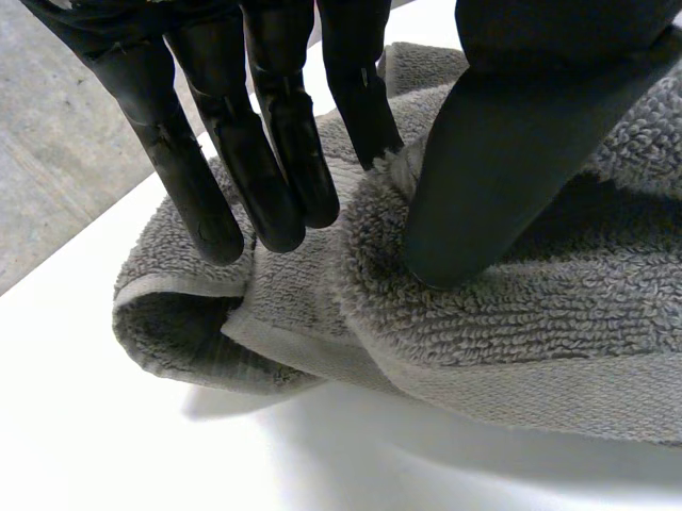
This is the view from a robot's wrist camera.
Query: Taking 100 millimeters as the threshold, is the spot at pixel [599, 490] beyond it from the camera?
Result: Yes
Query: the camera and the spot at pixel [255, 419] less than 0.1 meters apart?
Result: No
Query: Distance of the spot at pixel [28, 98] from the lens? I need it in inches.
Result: Its depth is about 23.3 inches.
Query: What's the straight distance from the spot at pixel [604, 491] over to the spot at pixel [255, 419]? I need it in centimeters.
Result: Looks like 20.9 centimeters.
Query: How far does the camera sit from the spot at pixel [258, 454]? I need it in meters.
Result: Its depth is about 0.270 meters.
